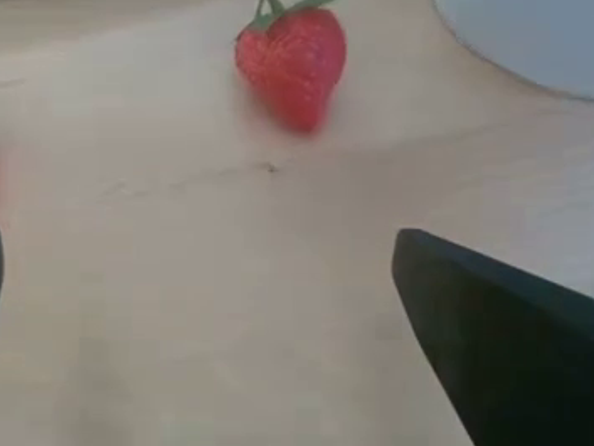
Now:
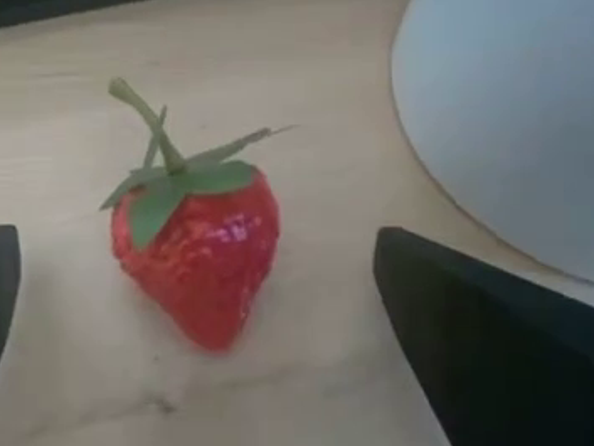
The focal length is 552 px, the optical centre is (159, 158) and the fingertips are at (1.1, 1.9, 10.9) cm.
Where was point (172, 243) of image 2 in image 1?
[278, 40]
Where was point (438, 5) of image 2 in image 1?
out of view
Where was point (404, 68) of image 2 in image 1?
out of view
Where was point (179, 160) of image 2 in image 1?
[281, 9]
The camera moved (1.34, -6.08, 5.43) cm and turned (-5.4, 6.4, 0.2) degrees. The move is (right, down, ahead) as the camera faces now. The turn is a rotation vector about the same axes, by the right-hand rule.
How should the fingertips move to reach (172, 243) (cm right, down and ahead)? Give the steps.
Match in image 1: (278, 40)
Lens distortion: small
Corrected for the turn = (278, 40) rotated by (5.4, -6.4, -0.2) degrees = (216, -13)
Parallax in y = -13 - 243 = -256 px
Pixels from centre = -13 - 158 = -171 px
Depth = (focal length * move down - pixels from centre * move ahead) / parallax = (552 * (-6.08) - (-171) * 5.43) / (-256) = (-3356.16 - (-928.53)) / (-256) = -2427.63 / (-256) = 9.5 cm
Right of the camera = (x - centre x) * depth / focal length = (172 - 159) * 9.5 / 552 = 0.2 cm
Down from the camera = (y - centre y) * depth / focal length = (243 - 158) * 9.5 / 552 = 1.5 cm
From the fingertips = (right, down, depth) - fingertips = (0.2, 1.5, 9.5) - (1.1, 1.9, 10.9) = (-0.9, -0.4, -1.4) cm
Between the fingers? yes
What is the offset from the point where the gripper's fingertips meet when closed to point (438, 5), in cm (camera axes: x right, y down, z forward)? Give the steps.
Match in image 1: out of view, so can't triangulate
Estimated depth ≈ 10.8 cm
Right of the camera = (x - centre x) * depth / focal length = (438 - 159) * 10.8 / 552 = 5.5 cm
Down from the camera = (y - centre y) * depth / focal length = (5 - 158) * 10.8 / 552 = -3.0 cm
From the fingertips = (right, down, depth) - fingertips = (5.5, -3.0, 10.8) - (1.1, 1.9, 10.9) = (4.4, -4.9, -0.1) cm
Between the fingers? no
